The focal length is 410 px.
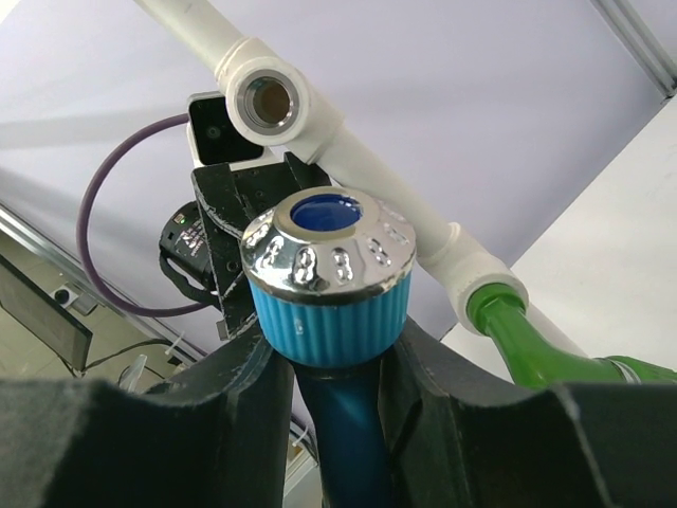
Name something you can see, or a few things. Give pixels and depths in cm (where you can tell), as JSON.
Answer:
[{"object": "green faucet", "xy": [529, 355]}, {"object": "blue faucet", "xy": [334, 302], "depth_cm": 9.1}]

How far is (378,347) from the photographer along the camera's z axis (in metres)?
0.10

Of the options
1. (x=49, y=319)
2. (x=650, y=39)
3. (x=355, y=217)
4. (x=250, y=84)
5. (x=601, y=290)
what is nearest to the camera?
(x=355, y=217)

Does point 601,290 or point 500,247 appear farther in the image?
point 500,247

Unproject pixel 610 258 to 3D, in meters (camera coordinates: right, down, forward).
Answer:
(0.386, -0.001, 0.582)

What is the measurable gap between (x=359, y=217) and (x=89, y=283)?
781mm

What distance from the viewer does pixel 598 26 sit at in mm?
766

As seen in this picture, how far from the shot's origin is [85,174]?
715 mm

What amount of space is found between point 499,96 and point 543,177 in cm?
17.9

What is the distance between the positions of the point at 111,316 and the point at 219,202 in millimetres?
680

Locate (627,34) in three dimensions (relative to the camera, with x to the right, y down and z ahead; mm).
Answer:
(537, -420, 763)

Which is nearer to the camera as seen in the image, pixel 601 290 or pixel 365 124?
pixel 601 290

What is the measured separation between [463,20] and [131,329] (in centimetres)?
84.0

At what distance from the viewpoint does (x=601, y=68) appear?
0.78 m

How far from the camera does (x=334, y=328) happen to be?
0.308ft

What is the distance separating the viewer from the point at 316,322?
93mm

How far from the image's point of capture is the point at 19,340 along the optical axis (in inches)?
112.42

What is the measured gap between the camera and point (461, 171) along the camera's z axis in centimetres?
78.6
